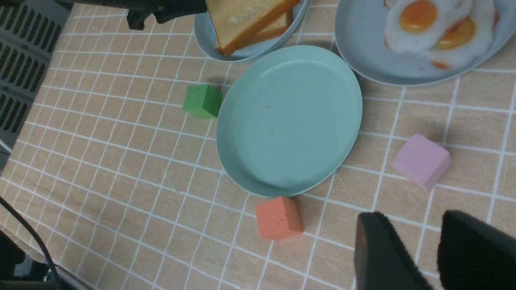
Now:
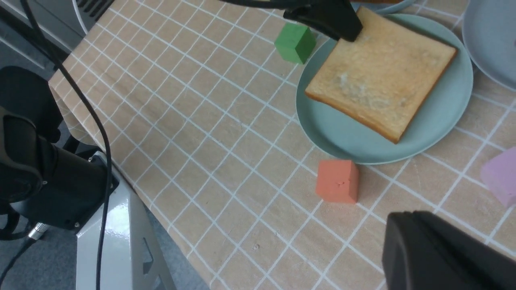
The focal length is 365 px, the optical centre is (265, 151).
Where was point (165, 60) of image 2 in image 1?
[91, 154]
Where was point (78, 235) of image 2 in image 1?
out of view
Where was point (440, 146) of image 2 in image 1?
[355, 154]
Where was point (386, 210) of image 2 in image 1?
[329, 230]
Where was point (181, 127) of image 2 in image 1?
[123, 215]
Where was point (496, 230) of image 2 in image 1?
[427, 215]
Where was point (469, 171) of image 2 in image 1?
[386, 169]
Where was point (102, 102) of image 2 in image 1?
[43, 215]
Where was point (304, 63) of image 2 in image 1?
[216, 116]
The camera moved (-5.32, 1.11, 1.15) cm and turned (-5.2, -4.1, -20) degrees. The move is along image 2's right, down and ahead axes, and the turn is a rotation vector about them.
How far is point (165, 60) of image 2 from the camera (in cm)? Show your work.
Match in image 1: (91, 154)
Lens distortion: small
Corrected for the turn = (91, 154) rotated by (5.2, 4.1, 20) degrees = (135, 68)
Shift in x = 135 − 165 = -30 px
Pixels from centre = 135 − 265 = -130 px
Depth = (focal length × move right − pixels from centre × move ahead) ÷ shift = (365 × (-5.32) − (-130) × 1.15) ÷ (-30) = (-1941.8 − (-149.5)) ÷ (-30) = -1792.3 ÷ (-30) = 59.7 cm
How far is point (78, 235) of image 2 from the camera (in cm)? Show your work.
Match in image 1: out of view, so can't triangulate
Depth by eye ≈ 53.0 cm
